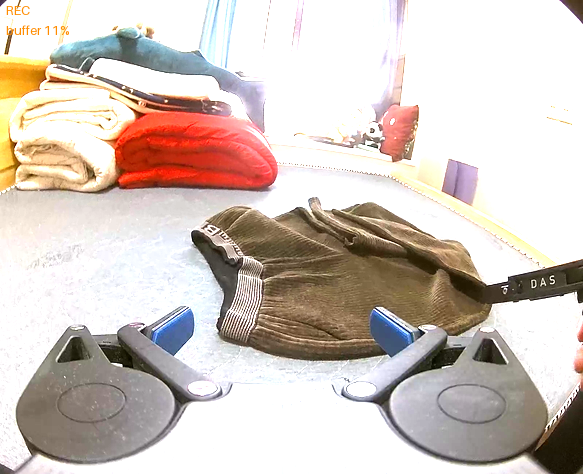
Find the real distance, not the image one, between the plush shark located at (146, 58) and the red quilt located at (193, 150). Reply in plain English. Between the plush shark located at (146, 58) and the red quilt located at (193, 150), the distance is 55.4 centimeters.
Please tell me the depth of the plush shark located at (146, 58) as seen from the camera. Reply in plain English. The plush shark located at (146, 58) appears at a camera distance of 86.2 centimeters.
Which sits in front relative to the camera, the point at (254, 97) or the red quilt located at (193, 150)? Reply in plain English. Looking at the point at (254, 97) and the red quilt located at (193, 150), what sits nearer the lens is the red quilt located at (193, 150).
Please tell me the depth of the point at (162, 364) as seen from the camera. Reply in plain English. The photo places the point at (162, 364) at a depth of 6.9 centimeters.
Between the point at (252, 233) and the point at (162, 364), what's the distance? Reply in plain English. Measured point to point, the point at (252, 233) and the point at (162, 364) are 47.7 centimeters apart.
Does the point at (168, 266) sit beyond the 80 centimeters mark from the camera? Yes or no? no
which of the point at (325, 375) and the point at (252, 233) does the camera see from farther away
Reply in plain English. Depth comparison of the point at (325, 375) and the point at (252, 233): the farther is the point at (252, 233).
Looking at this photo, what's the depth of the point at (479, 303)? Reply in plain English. The distance from the camera to the point at (479, 303) is 42.8 centimeters.
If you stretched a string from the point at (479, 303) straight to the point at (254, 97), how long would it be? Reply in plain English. The direct distance between the point at (479, 303) and the point at (254, 97) works out to 108.6 centimeters.
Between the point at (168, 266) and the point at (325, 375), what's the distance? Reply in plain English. The point at (325, 375) lies at a distance from the point at (168, 266) of about 33.2 centimeters.
